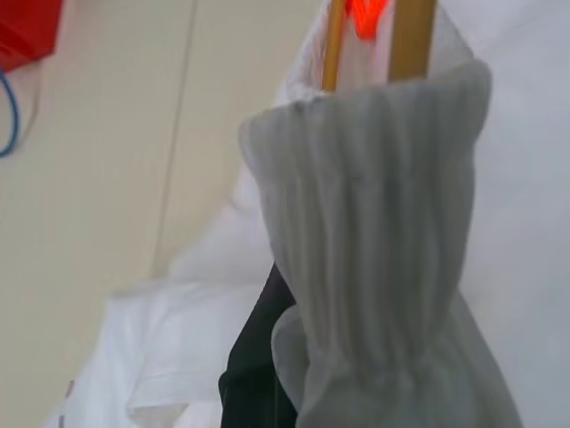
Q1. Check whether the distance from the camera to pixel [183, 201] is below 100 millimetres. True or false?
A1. false

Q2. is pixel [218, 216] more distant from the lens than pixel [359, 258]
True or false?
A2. true

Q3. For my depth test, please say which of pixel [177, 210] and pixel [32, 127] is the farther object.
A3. Probably pixel [32, 127].

